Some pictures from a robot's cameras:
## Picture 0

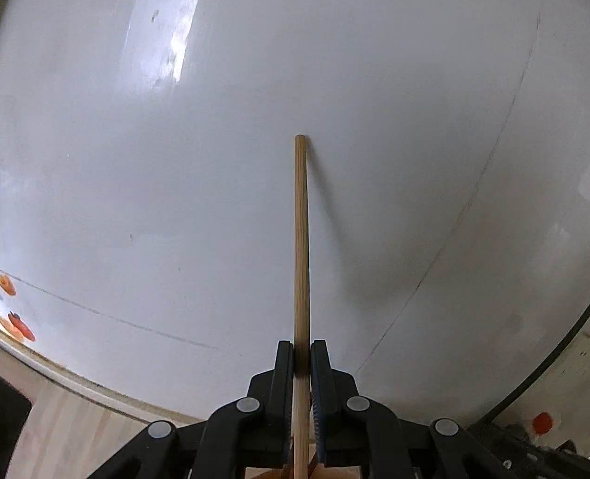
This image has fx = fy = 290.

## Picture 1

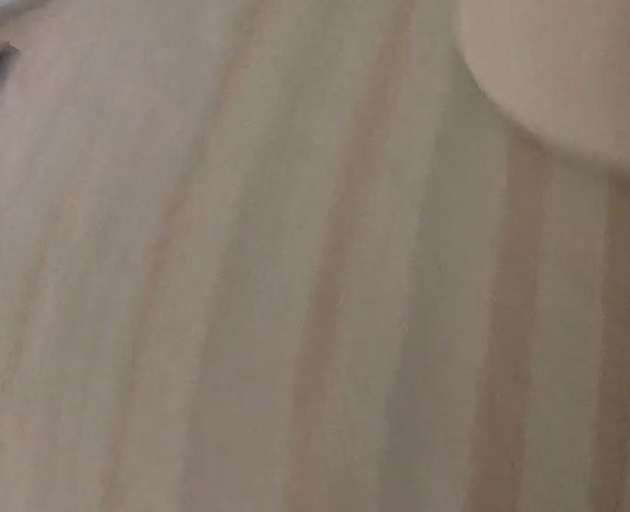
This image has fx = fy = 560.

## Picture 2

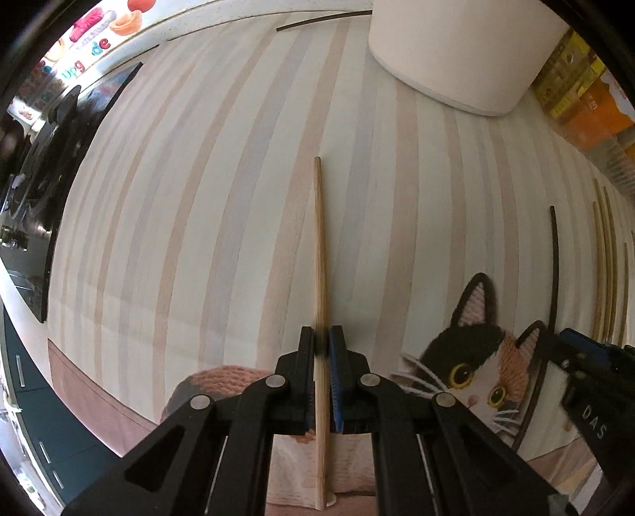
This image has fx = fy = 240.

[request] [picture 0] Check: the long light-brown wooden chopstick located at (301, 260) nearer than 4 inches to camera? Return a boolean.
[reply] False
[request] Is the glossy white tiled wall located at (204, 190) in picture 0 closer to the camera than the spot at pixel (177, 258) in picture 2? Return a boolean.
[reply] False
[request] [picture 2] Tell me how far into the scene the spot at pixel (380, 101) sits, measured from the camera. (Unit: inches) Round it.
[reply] Roughly 6 inches.
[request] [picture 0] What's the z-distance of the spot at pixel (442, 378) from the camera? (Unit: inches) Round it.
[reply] Roughly 10 inches.
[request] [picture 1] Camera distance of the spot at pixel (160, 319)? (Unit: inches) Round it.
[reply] Roughly 8 inches.
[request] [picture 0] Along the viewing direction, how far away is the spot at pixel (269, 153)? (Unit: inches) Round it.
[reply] Roughly 6 inches.
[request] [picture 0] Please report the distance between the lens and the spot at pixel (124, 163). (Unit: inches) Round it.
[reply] Roughly 6 inches.
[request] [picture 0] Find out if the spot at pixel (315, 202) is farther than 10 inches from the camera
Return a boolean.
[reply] False
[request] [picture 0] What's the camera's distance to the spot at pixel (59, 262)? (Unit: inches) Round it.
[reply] Roughly 7 inches.
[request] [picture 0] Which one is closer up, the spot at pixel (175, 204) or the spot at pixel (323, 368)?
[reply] The spot at pixel (323, 368).
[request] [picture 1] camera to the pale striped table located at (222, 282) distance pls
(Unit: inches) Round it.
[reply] Roughly 8 inches.
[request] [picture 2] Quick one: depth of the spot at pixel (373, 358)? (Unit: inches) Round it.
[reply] Roughly 5 inches.
